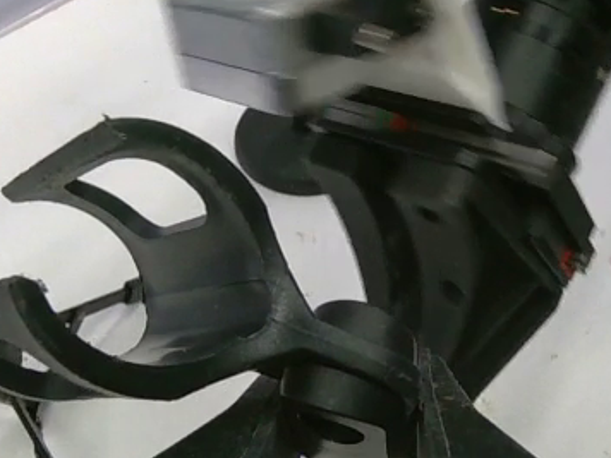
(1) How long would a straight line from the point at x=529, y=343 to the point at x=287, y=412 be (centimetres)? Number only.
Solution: 37
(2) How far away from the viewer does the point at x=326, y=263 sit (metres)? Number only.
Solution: 0.49
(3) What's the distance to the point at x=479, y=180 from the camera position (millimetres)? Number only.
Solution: 178
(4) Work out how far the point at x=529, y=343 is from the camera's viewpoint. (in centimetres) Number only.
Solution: 44
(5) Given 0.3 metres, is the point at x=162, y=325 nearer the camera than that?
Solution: yes
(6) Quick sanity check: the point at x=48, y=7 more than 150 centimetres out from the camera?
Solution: no
